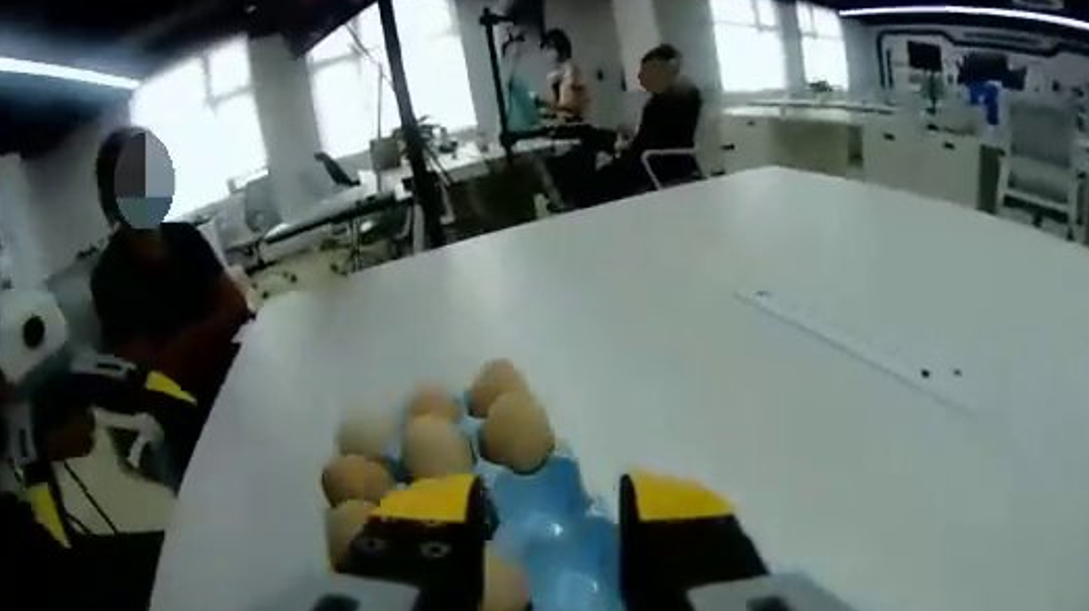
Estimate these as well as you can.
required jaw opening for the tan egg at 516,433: 4.1 cm
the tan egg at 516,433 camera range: 22.7 cm
